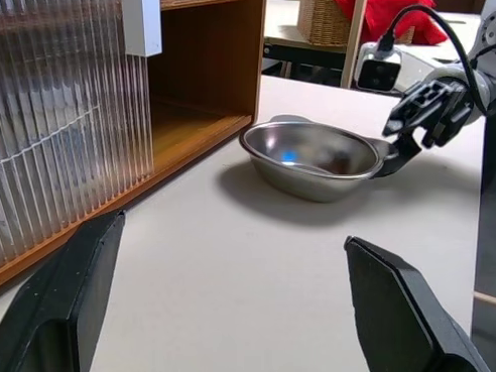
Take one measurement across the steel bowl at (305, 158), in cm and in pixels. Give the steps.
Actual span ≈ 12.7 cm
Endpoints: (240, 141), (373, 177)
Span in pixels = √((373 - 240)² + (177 - 141)²) = 138 px
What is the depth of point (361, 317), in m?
0.101
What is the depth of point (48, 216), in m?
0.277
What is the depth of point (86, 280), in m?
0.074
